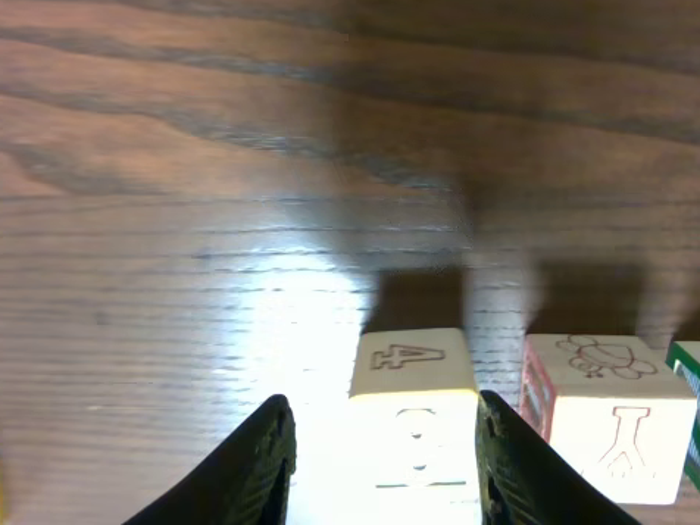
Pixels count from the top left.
If the aim is to nudge the red-edged block located at (608,400) so it ends up further from the cream block located at (413,369), should the gripper contact the red-edged block located at (608,400) on its right or left side from the camera's perspective? left
If I crop a thin strip at a time from the right side, which of the cream block located at (413,369) or the red-edged block located at (608,400) stays in the picture longer? the cream block
